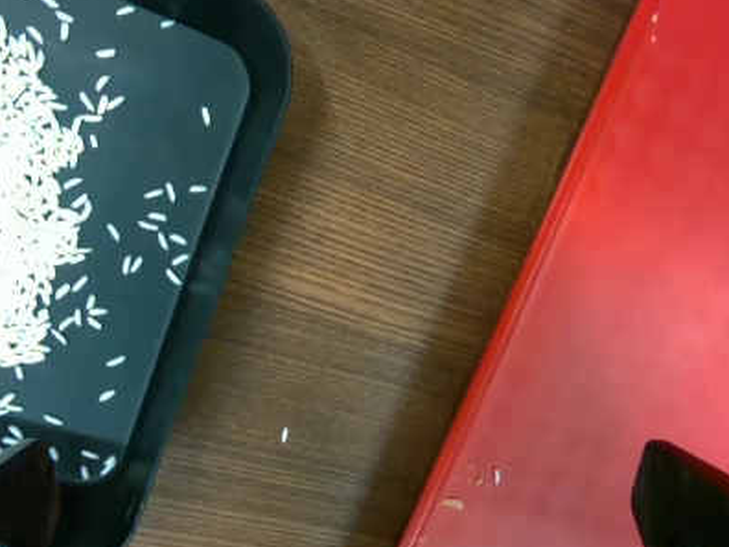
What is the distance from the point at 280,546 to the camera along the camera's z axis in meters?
0.24

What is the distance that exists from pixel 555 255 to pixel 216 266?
0.13m

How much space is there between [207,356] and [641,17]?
205 mm

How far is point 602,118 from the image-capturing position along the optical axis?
0.751ft

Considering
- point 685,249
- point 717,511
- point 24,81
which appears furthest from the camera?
point 685,249

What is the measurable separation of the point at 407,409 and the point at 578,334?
7.7 cm

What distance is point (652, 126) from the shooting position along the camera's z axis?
0.23m

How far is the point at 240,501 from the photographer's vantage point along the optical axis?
23.1cm

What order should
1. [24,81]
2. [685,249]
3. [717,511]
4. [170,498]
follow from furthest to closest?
[685,249]
[170,498]
[24,81]
[717,511]

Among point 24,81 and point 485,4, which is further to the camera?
point 485,4

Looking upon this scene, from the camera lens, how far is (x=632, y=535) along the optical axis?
0.900ft

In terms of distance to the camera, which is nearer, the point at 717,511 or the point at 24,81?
the point at 717,511

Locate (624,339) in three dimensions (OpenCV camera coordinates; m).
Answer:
(0.109, 0.028, 0.252)

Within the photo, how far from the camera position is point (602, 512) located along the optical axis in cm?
26.8

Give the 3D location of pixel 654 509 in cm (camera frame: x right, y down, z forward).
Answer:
(4.4, 3.6, 9.2)

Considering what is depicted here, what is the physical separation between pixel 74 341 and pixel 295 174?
3.75 inches

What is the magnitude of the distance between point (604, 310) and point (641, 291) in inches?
0.70

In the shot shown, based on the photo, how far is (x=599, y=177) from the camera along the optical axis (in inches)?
9.20

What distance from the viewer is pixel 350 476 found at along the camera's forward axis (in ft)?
0.79

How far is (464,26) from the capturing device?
21.2 centimetres

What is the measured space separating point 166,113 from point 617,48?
0.17 metres

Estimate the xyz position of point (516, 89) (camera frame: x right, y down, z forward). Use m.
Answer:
(0.056, -0.068, 0.221)
